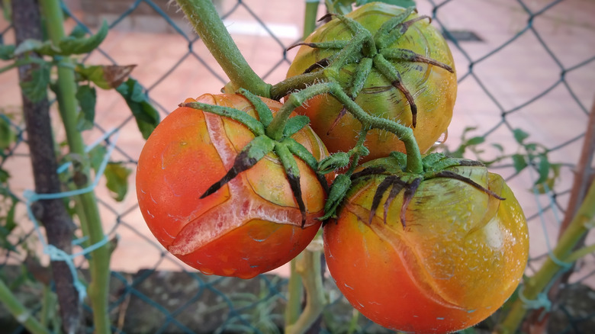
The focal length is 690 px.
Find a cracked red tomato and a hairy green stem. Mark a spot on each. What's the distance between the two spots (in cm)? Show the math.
Cracked red tomato: pixel (236, 207), depth ~ 24.1 cm
Hairy green stem: pixel (355, 113), depth ~ 25.2 cm
Gap in the image plane ~ 5.4 cm
Depth gap = 25.2 - 24.1 = 1.1 cm
Distance = sqrt(gap in the image plane**2 + depth gap**2) = sqrt(5.4**2 + 1.1**2) = 5.5 cm
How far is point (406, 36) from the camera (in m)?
0.281
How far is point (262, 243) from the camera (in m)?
0.248
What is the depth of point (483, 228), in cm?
24.9
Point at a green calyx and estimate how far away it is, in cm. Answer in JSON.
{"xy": [400, 181], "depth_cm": 25.7}
